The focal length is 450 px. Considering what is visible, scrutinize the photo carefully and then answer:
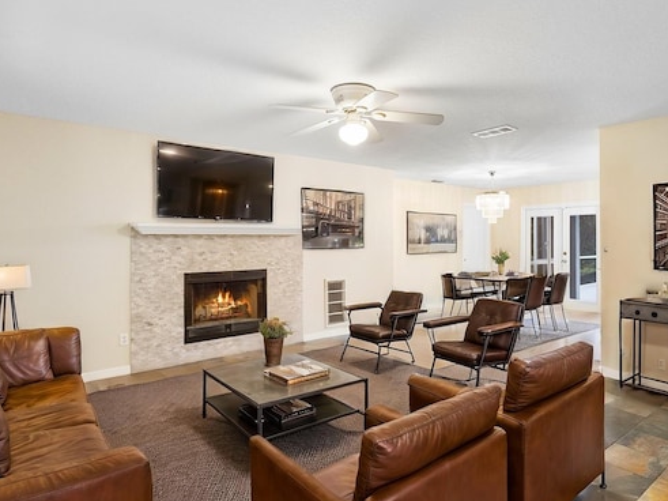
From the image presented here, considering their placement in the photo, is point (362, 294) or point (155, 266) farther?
point (362, 294)

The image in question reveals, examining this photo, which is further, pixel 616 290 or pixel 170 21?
pixel 616 290

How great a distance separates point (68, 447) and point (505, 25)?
3100 mm

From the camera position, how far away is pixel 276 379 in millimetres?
3291

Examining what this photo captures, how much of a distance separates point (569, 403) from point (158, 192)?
14.5 feet

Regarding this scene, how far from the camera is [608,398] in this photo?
3.85m

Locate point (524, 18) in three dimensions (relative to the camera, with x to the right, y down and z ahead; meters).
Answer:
(1.00, -1.22, 2.24)

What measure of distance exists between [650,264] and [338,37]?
11.9 feet

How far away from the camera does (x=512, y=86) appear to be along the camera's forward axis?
3248mm

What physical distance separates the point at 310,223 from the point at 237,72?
10.7ft

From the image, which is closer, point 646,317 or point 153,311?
point 646,317

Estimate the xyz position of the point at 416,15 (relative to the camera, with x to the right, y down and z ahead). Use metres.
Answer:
(0.43, -1.22, 2.26)

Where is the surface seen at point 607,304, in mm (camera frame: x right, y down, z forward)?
(2778, 543, 4373)

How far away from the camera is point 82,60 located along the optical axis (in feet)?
9.73

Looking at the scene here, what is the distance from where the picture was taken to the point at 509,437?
6.41ft

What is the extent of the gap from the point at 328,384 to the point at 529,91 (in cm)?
268

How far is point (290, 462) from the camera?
5.65 feet

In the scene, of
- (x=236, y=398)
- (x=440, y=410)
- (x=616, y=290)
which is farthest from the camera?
(x=616, y=290)

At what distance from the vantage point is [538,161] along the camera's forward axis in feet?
20.2

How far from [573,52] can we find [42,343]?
421 centimetres

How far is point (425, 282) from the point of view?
8.56 meters

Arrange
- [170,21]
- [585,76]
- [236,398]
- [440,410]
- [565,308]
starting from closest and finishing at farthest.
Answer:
[440,410] → [170,21] → [585,76] → [236,398] → [565,308]

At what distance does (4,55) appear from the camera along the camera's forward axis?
9.60ft
